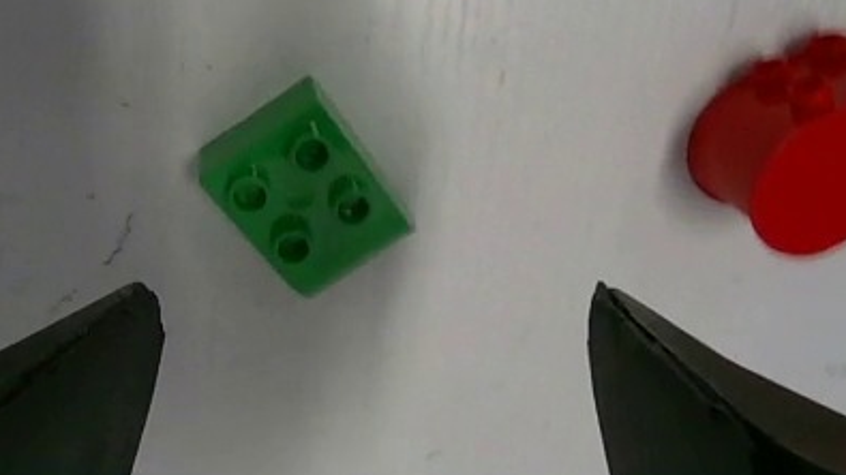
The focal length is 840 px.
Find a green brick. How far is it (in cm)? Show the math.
Location: (305, 185)
Edges: (247, 117), (352, 268)
Apparent span = √((352 - 247)² + (268 - 117)²) = 184 px
Physical span ≈ 4.3 cm
Distance = focal length · physical span / apparent span = 840 · 4.3 / 184 = 19.6 cm
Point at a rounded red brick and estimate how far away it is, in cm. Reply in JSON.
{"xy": [836, 131], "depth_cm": 19.3}
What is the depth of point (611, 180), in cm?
22.4
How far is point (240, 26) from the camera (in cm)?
18.6
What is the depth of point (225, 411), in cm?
23.2
